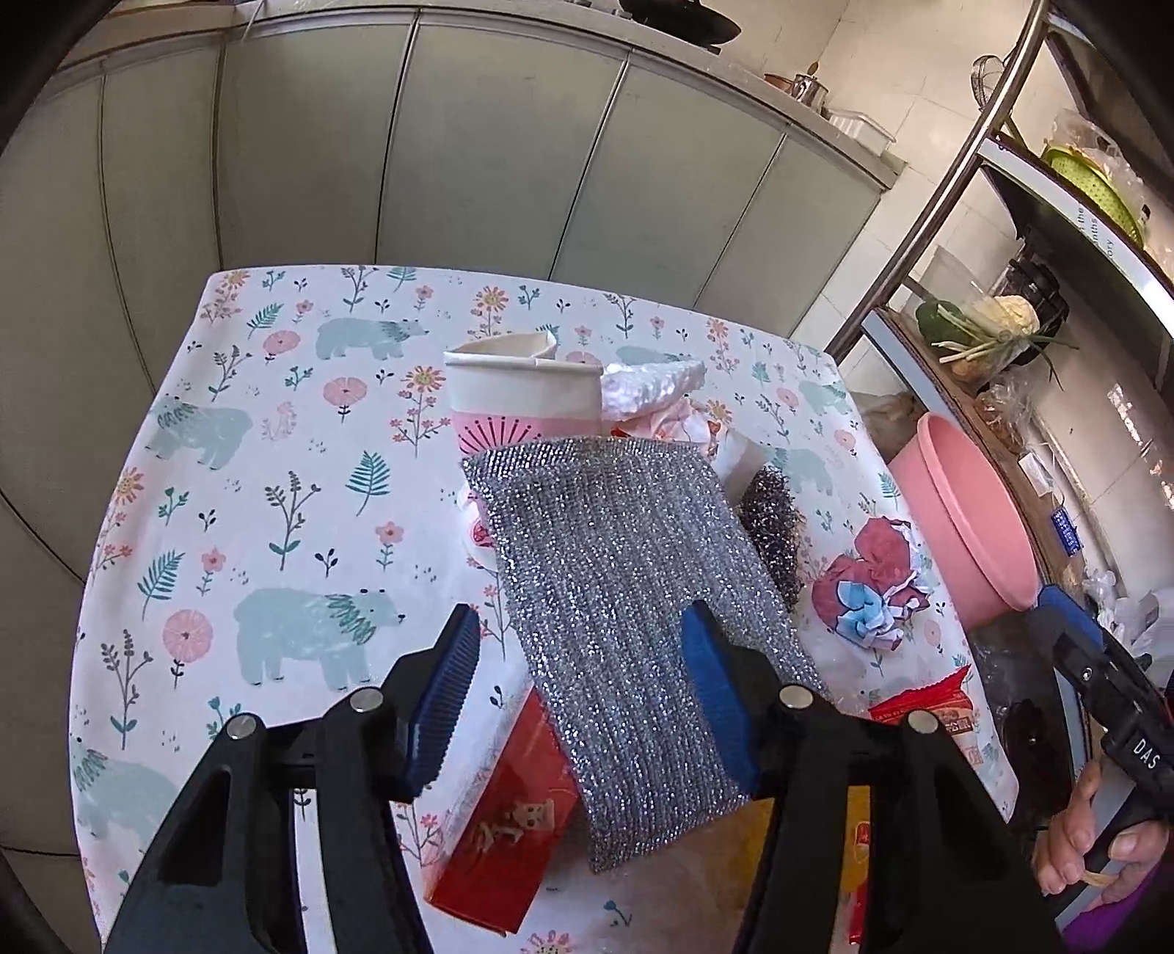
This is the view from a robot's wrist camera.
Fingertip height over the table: 4 centimetres.
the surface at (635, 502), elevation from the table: 6 centimetres.
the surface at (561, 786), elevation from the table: 4 centimetres.
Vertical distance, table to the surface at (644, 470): 6 centimetres.
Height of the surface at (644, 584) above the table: 5 centimetres.
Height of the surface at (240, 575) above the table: 0 centimetres.
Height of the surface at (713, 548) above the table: 6 centimetres.
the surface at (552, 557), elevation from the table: 5 centimetres.
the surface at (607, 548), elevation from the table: 5 centimetres.
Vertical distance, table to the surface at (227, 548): 0 centimetres.
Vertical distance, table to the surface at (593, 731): 5 centimetres.
